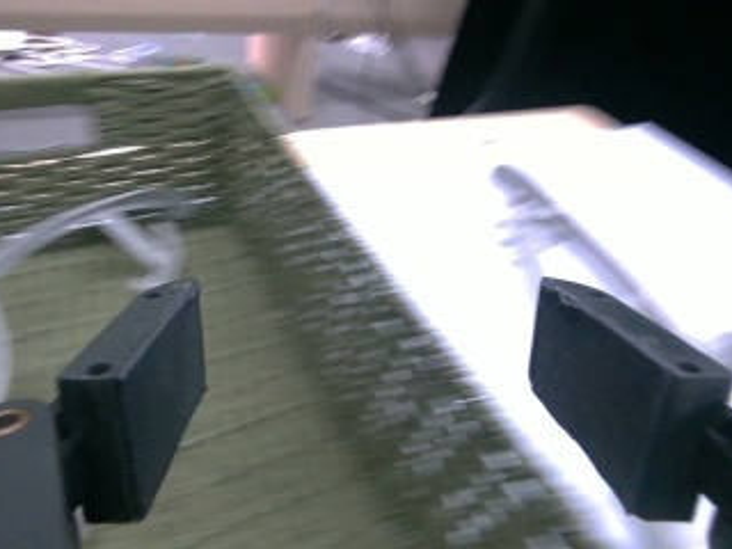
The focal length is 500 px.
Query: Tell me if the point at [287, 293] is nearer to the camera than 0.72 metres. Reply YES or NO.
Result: YES.
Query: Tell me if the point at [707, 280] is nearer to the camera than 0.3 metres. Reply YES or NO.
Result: NO.
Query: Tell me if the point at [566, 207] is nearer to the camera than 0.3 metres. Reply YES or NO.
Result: NO.
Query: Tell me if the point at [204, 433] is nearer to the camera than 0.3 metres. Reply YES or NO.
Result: YES.
